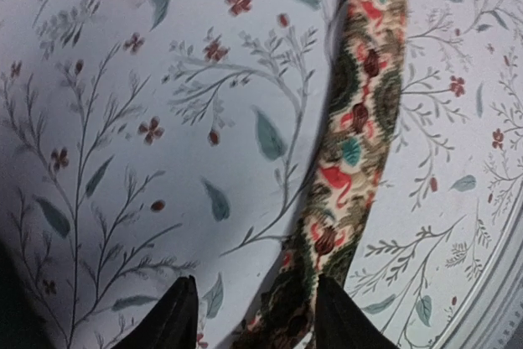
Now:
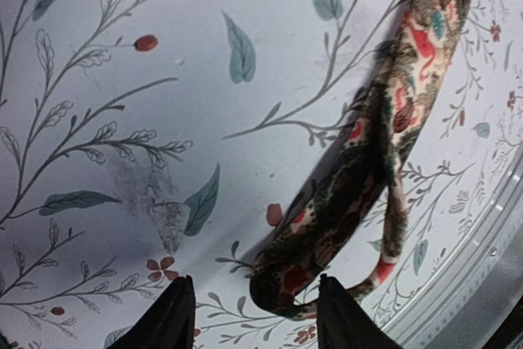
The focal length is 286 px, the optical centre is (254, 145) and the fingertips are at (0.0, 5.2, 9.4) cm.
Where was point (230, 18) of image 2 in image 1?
[204, 180]
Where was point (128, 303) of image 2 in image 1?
out of view
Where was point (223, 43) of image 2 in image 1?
[205, 198]
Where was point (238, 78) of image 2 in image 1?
[220, 217]
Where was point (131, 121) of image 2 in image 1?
[159, 252]
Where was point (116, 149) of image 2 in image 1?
[153, 270]
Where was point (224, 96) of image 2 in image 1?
[213, 230]
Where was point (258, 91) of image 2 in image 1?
[235, 222]
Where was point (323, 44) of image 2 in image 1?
[275, 178]
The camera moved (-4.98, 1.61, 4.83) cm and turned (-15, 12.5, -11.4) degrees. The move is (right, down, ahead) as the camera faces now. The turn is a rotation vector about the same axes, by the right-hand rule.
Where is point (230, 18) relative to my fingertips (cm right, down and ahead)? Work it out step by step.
Match in image 1: (204, 180)
Lens distortion: small
Corrected for the turn = (204, 180) rotated by (15, -12.5, 11.4) degrees = (137, 87)
Shift in x = 137 − 230 = -93 px
Pixels from centre = 137 − 254 = -117 px
Depth = (focal length × move right − pixels from centre × move ahead) / shift = (286 × (-4.98) − (-117) × 4.83) / (-93) = (-1424.28 − (-565.11)) / (-93) = -859.17 / (-93) = 9.2 cm
Right of the camera ≈ -0.9 cm
Down from the camera ≈ -4.4 cm
Offset = (right, down, depth) − fingertips = (-0.9, -4.4, 9.2) − (0.0, 5.2, 9.4) = (-0.9, -9.6, -0.2) cm
Between the fingers? no
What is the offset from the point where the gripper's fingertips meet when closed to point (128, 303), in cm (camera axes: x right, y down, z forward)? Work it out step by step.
Match in image 1: out of view, so can't triangulate
Depth ≈ 10.9 cm
Right of the camera ≈ -5.8 cm
Down from the camera ≈ 7.2 cm
Offset = (right, down, depth) − fingertips = (-5.8, 7.2, 10.9) − (0.0, 5.2, 9.4) = (-5.8, 2.0, 1.5) cm
Between the fingers? no
